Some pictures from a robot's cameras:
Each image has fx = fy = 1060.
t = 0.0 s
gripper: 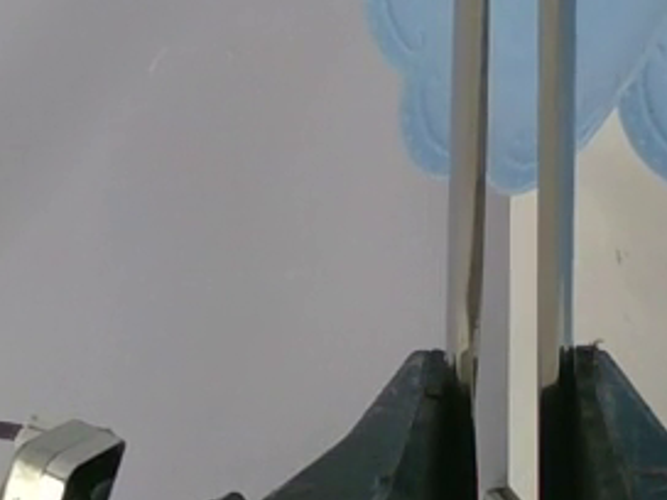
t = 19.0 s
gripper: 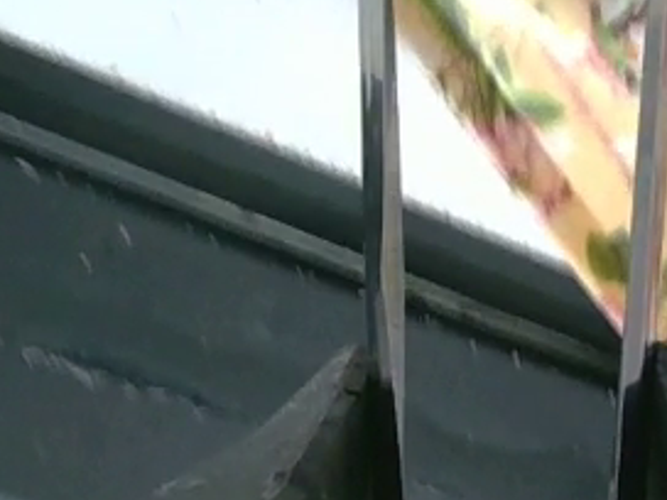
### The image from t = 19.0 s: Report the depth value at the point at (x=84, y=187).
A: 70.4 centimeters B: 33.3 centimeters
B: 33.3 centimeters

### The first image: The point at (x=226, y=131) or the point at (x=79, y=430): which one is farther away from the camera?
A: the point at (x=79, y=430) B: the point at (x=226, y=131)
B: the point at (x=226, y=131)

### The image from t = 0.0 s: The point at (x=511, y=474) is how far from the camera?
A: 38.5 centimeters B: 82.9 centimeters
B: 82.9 centimeters

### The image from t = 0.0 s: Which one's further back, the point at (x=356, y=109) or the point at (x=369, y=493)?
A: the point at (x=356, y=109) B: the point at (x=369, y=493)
A: the point at (x=356, y=109)

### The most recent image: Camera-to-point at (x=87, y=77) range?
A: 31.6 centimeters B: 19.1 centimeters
A: 31.6 centimeters

